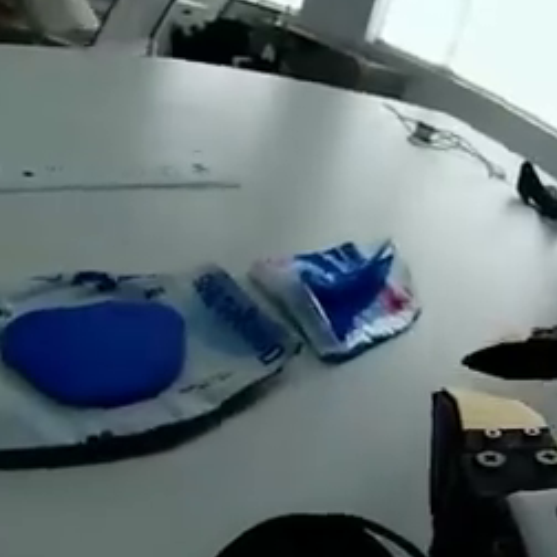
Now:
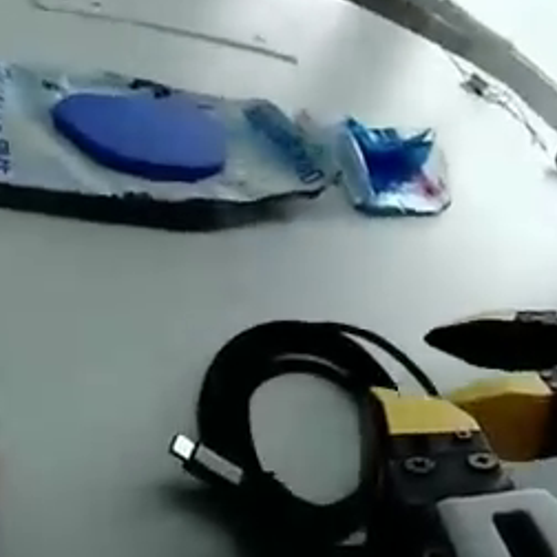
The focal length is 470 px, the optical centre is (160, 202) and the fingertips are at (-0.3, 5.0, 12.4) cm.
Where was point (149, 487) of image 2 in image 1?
out of view
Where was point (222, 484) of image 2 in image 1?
out of view
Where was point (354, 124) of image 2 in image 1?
[309, 261]
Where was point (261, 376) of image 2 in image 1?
out of view
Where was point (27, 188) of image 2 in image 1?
out of view
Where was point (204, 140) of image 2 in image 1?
[159, 342]
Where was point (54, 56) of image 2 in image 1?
out of view
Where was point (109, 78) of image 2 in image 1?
[50, 283]
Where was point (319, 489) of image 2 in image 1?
out of view
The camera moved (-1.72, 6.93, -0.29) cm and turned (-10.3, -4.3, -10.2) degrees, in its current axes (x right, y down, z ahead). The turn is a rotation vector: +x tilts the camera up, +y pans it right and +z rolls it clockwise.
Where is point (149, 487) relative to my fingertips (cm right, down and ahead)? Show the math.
Same point in image 1: out of view, so can't triangulate
Depth by eye ≈ 13.3 cm
Right of the camera ≈ -0.4 cm
Down from the camera ≈ 9.3 cm
Offset = (right, down, depth) - fingertips = (-0.4, 9.3, 13.3) - (-0.3, 5.0, 12.4) = (-0.1, 4.3, 0.9) cm
Would closing now pinch that exact spot? no
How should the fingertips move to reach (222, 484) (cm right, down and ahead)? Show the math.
Same point in image 1: out of view, so can't triangulate
Depth by eye ≈ 12.9 cm
Right of the camera ≈ 2.0 cm
Down from the camera ≈ 9.0 cm
Offset = (right, down, depth) - fingertips = (2.0, 9.0, 12.9) - (-0.3, 5.0, 12.4) = (2.3, 4.0, 0.5) cm
Would closing now pinch that exact spot? no
